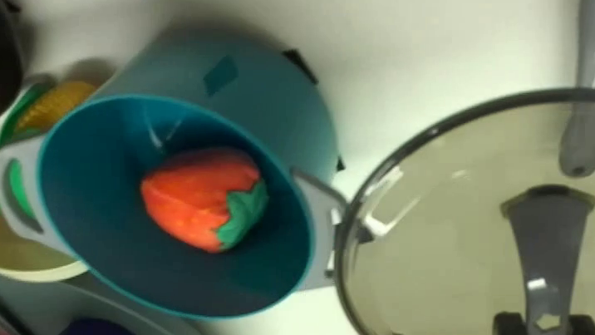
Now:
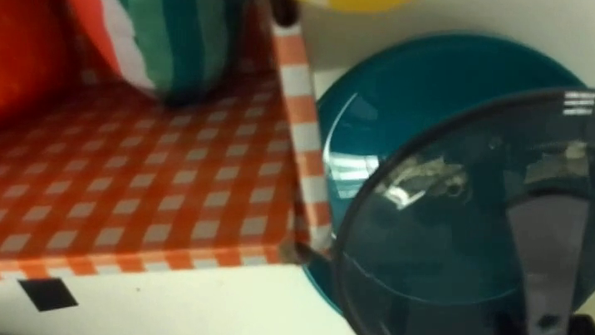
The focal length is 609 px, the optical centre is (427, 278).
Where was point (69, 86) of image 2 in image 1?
out of view
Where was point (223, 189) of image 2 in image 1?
out of view
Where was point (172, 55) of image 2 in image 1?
out of view
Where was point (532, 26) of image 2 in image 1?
out of view
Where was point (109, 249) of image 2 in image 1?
out of view
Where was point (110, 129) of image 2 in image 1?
out of view
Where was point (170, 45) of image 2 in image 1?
out of view
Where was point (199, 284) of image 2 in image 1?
out of view
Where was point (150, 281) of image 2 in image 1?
out of view
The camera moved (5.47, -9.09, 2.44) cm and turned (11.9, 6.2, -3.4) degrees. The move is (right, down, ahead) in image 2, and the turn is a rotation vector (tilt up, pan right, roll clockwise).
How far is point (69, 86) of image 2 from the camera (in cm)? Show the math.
In image 1: out of view, so can't triangulate
Estimated depth ≈ 19.3 cm
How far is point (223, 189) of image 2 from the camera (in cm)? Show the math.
In image 1: out of view, so can't triangulate
Estimated depth ≈ 14.1 cm
